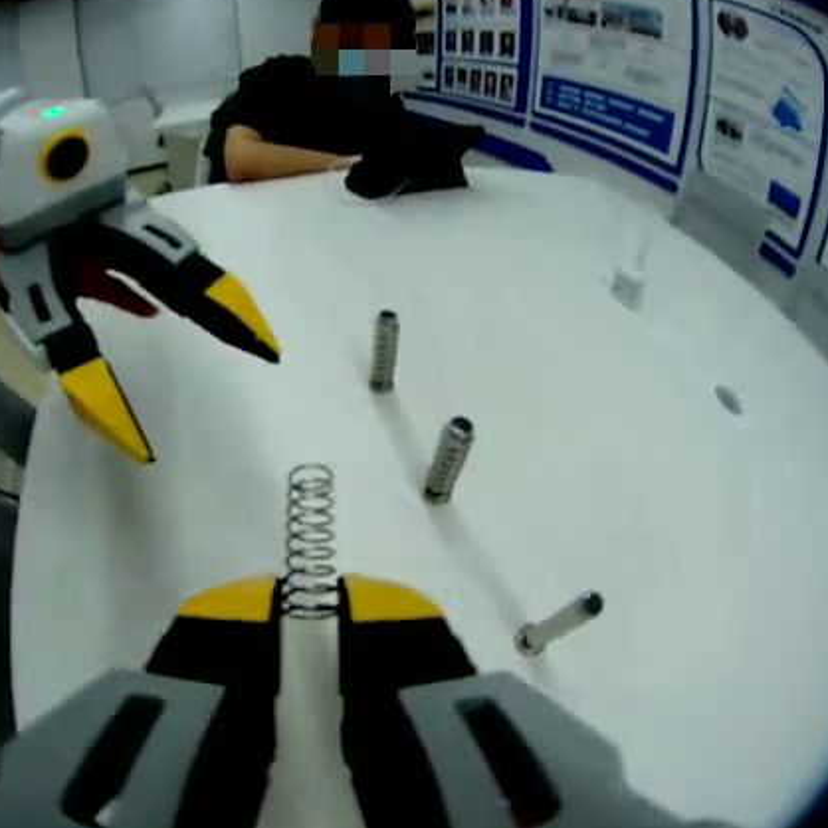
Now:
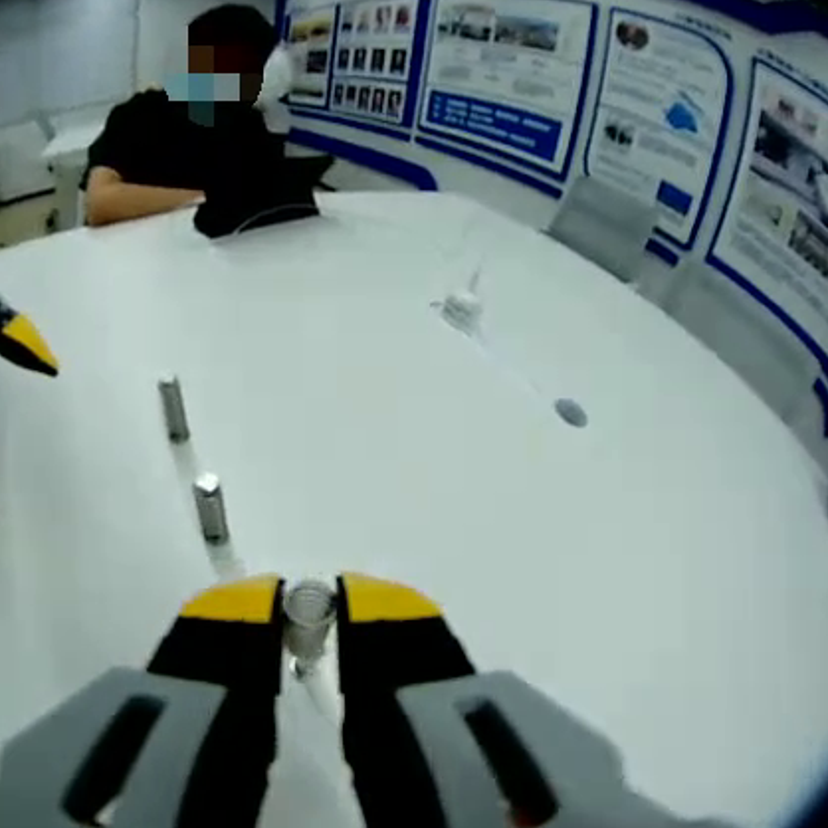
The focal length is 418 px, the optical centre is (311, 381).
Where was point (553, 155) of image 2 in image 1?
[668, 147]
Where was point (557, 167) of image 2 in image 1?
[672, 160]
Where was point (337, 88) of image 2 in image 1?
[447, 70]
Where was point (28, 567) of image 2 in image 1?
[195, 532]
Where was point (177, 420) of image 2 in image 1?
[385, 365]
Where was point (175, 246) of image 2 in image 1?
[329, 206]
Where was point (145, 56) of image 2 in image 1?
[247, 36]
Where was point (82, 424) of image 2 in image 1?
[259, 371]
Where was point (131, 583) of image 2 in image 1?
[336, 553]
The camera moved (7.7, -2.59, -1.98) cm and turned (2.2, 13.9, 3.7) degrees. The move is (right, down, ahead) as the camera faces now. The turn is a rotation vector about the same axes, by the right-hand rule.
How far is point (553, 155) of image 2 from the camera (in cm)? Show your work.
In image 1: (668, 147)
Lens distortion: too large to triangulate
Depth ≈ 166.4 cm
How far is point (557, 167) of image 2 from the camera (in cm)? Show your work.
In image 1: (672, 160)
Lens distortion: too large to triangulate
Depth ≈ 167.5 cm
